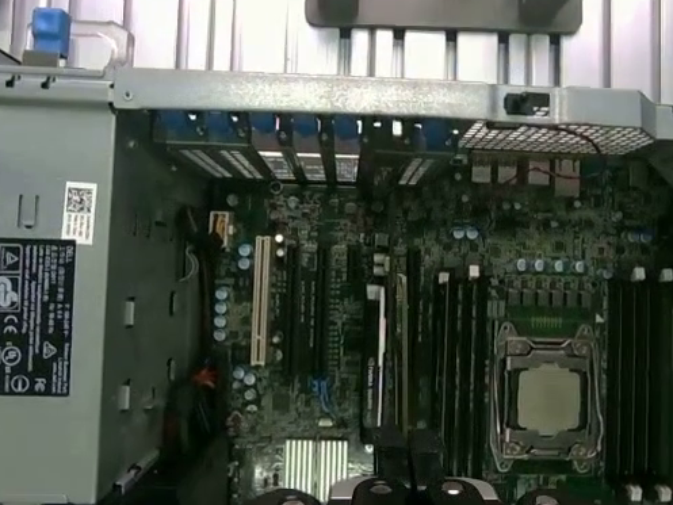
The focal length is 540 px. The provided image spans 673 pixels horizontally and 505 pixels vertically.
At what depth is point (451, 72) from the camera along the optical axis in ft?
1.294

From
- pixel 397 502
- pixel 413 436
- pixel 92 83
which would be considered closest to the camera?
pixel 397 502

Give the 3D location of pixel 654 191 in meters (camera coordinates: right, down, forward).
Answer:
(0.229, -0.044, 0.370)

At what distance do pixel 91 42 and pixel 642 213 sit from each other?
1.179 ft

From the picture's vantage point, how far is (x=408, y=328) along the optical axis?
368 millimetres

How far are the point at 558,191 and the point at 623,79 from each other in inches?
5.03

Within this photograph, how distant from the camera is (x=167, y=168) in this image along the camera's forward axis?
0.954 feet

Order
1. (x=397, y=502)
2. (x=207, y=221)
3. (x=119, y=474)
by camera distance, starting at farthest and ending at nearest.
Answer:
(x=207, y=221), (x=119, y=474), (x=397, y=502)

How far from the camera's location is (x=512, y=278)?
368 mm

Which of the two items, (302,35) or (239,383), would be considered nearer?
(239,383)

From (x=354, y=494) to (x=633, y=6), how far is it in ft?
1.413

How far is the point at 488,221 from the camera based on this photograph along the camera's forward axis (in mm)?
371

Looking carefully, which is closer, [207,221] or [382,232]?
[207,221]

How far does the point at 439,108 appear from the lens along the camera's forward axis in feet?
0.729

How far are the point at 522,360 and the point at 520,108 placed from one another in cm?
19.9

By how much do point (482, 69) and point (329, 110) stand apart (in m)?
0.218

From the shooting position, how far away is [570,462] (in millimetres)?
361

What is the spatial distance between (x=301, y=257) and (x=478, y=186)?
13.3 cm

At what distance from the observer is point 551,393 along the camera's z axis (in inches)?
14.06

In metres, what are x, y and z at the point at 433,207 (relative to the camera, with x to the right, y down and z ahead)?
(0.068, -0.031, 0.372)

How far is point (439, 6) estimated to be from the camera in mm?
390

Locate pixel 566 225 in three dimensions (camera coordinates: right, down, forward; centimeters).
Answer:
(16.3, -1.9, 36.9)

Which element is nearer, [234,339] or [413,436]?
[413,436]
